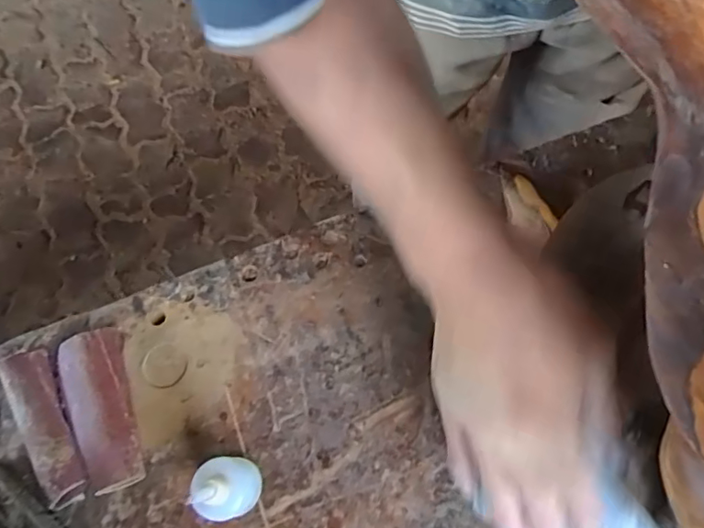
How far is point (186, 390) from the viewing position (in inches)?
16.67

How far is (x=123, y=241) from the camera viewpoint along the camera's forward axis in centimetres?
126.1

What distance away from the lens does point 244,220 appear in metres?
1.254

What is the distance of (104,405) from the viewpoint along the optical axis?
401 mm

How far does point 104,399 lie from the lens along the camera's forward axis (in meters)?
0.402

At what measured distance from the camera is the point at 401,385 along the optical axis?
41.1 cm

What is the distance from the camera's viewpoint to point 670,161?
156 mm

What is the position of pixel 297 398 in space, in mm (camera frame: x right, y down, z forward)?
(-41, 101, 413)

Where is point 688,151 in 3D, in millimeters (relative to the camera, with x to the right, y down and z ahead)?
(93, -31, 146)

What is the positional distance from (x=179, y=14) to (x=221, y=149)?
461 millimetres

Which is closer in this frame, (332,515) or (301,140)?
(332,515)

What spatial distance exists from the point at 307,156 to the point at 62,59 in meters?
0.729

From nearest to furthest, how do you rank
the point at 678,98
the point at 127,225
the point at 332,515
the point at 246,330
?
the point at 678,98
the point at 332,515
the point at 246,330
the point at 127,225

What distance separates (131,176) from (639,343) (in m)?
1.244

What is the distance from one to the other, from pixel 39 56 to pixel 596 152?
4.933ft

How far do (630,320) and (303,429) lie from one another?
0.239 metres

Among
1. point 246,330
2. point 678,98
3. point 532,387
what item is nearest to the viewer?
point 678,98

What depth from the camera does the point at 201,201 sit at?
4.192 feet

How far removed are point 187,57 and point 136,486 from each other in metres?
1.274

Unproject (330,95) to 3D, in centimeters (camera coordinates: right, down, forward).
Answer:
(-1.1, -8.5, 27.3)

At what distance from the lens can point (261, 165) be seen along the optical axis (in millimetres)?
1291

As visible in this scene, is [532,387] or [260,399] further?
[260,399]

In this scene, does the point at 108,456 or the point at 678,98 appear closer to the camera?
the point at 678,98
